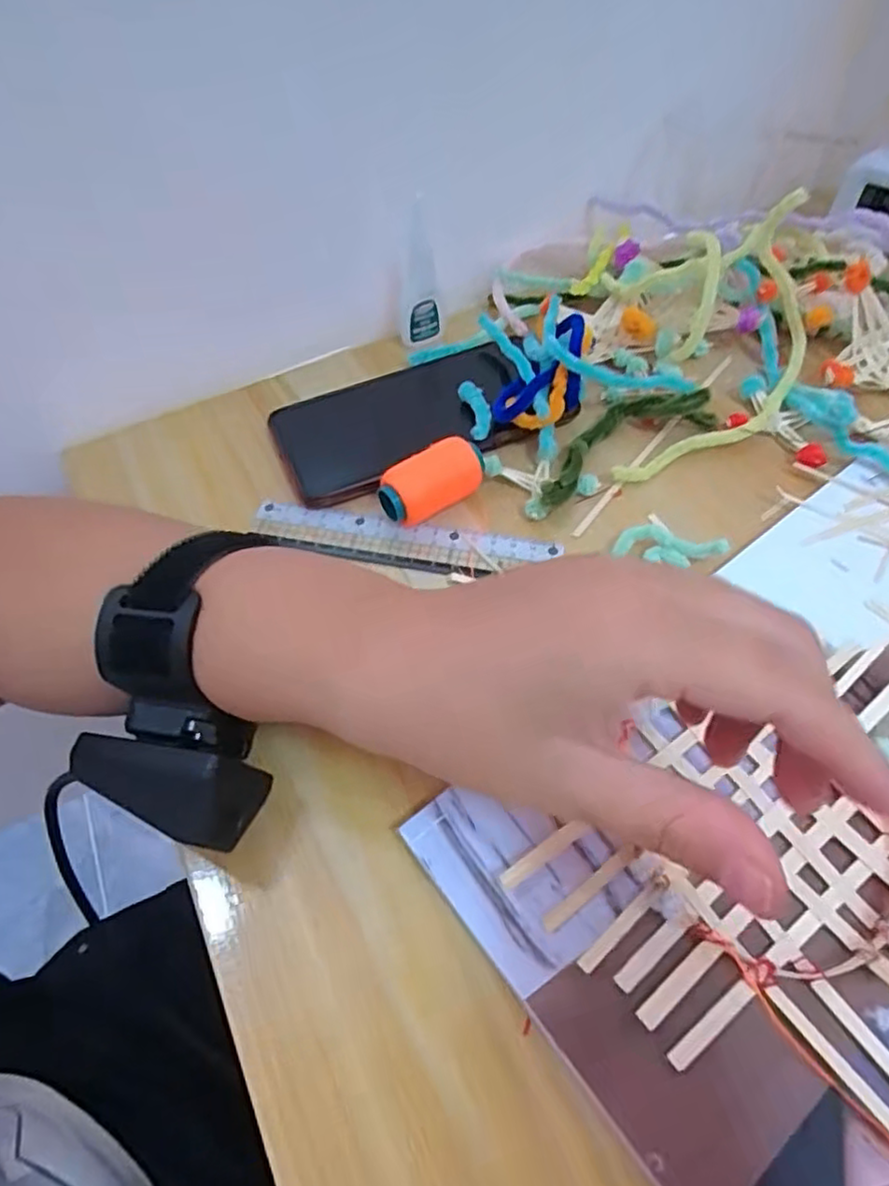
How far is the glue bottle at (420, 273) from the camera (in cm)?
39.2
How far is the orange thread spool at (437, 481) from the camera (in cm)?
33.2
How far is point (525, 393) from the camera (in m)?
0.353
